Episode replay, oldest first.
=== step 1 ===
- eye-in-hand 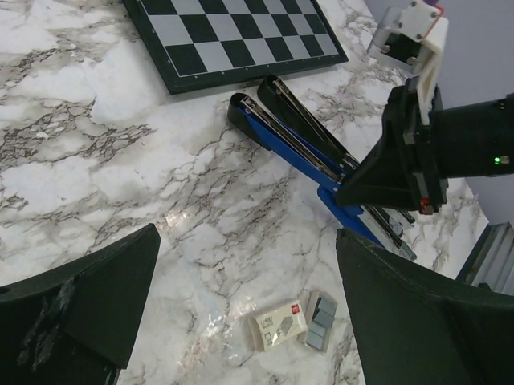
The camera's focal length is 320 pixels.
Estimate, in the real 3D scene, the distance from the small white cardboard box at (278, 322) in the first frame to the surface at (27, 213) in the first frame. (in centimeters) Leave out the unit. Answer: 23
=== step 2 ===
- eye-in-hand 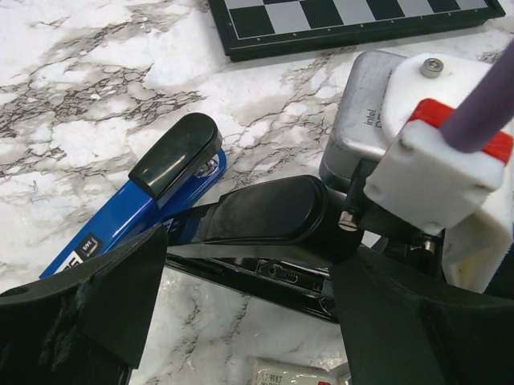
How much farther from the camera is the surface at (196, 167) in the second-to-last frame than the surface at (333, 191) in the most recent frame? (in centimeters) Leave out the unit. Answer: 22
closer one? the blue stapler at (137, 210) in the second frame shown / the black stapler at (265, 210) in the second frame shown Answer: black stapler
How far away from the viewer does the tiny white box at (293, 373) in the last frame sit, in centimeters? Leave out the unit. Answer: 20
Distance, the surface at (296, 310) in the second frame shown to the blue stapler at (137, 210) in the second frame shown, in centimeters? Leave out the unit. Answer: 13
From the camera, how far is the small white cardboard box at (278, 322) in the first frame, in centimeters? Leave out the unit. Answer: 29
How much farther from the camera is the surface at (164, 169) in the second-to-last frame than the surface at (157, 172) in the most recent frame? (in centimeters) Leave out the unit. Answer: 10
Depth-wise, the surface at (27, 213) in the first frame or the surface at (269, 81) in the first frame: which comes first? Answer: surface at (27, 213) in the first frame
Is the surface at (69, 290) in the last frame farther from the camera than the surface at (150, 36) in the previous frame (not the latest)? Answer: no
